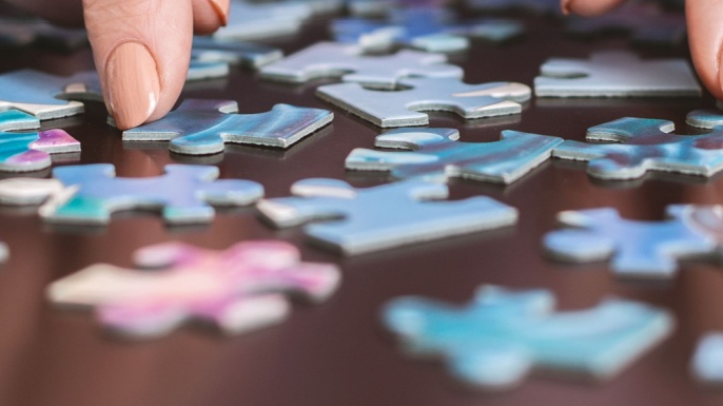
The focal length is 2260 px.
The camera's distance to the scattered puzzle piece at pixel (196, 287) comes out to 31.0 cm.
The camera's distance to the blue puzzle piece at pixel (525, 333) comes out to 29.5 cm.
Measured along its longest side, the blue puzzle piece at pixel (525, 333) is about 3.7 cm.
Physically, the scattered puzzle piece at pixel (196, 287) is about 3.9 cm in length.
